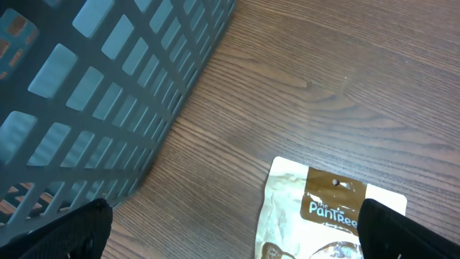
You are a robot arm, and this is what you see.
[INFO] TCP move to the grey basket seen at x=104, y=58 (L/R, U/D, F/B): 7.5 cm to the left, then 5.0 cm up, then 7.3 cm forward
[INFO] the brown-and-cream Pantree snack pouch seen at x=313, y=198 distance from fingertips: 19.9 cm
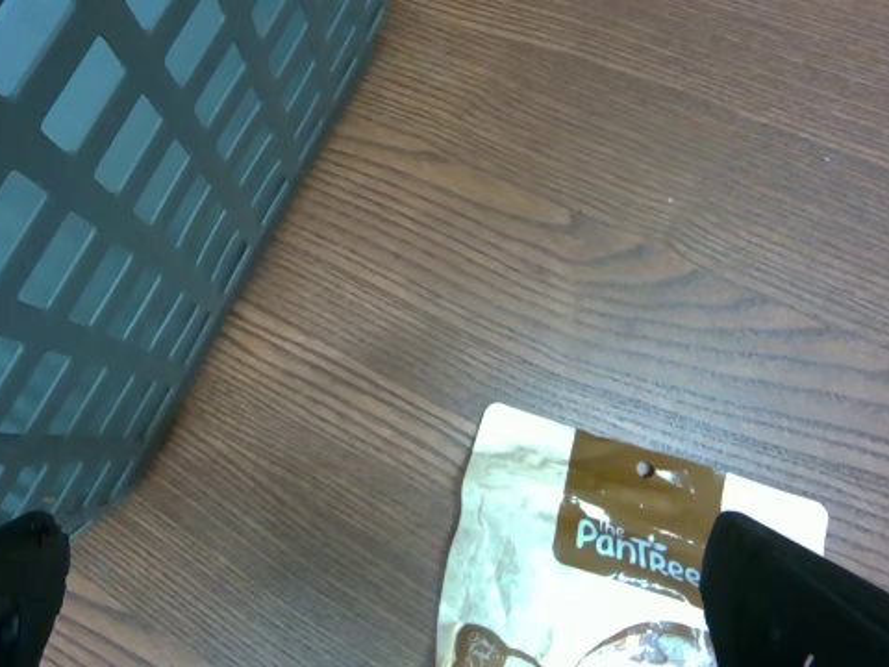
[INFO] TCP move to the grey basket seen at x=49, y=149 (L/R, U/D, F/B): 7.5 cm to the left, then 5.0 cm up, then 7.2 cm forward
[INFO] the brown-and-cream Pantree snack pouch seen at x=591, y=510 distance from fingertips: 20.0 cm
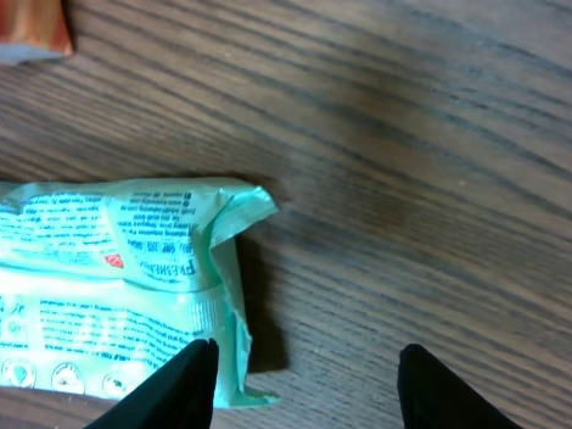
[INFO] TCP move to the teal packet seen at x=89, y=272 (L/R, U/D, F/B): 6.7 cm to the left, then 0.7 cm up, then 2.9 cm forward
